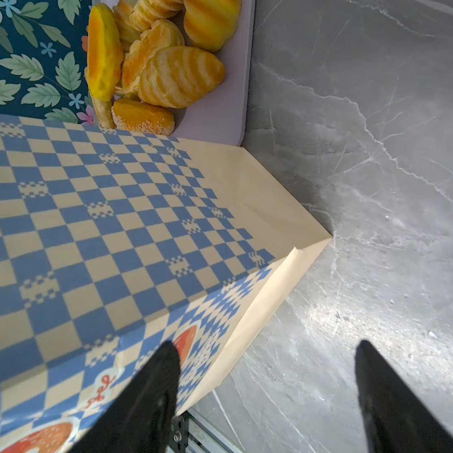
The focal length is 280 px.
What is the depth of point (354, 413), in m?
0.281
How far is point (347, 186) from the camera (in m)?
0.275
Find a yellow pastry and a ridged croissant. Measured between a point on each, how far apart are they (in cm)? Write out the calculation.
Yellow pastry: at (182, 72), depth: about 33.9 cm
Ridged croissant: at (160, 1), depth: about 36.1 cm
Difference across the image: about 10.2 cm
Depth difference = 36.1 - 33.9 = 2.2 cm
Distance = sqrt(difference across the image^2 + depth difference^2) = sqrt(10.2^2 + 2.2^2) = 10.4 cm
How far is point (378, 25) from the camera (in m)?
0.251
